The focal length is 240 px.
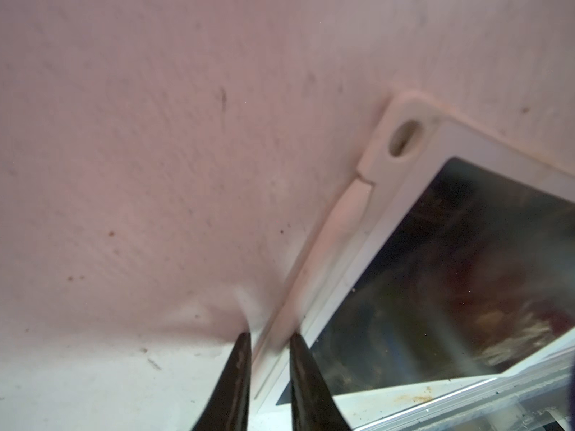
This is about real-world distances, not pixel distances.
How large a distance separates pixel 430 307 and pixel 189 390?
118mm

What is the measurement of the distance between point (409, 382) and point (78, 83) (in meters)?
0.226

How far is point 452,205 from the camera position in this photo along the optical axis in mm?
78

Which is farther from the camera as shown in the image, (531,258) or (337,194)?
(531,258)

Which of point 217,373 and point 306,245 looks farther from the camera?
point 217,373

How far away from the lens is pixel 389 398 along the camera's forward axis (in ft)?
0.628

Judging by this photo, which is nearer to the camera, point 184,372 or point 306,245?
point 306,245

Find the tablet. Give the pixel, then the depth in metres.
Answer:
(463, 262), 0.097 metres

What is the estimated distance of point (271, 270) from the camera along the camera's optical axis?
3.17 inches

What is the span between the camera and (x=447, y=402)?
9.85 inches

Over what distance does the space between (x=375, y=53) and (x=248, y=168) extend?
0.034 metres

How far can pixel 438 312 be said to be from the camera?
120 mm

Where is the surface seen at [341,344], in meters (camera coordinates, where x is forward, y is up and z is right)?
(0.116, -0.056, 0.025)

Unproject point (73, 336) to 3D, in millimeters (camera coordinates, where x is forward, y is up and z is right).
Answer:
(73, -37, -70)

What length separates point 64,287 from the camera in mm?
61

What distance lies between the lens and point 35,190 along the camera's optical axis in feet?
0.151

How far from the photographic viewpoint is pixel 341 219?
71 mm

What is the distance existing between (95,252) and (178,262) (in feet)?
0.067
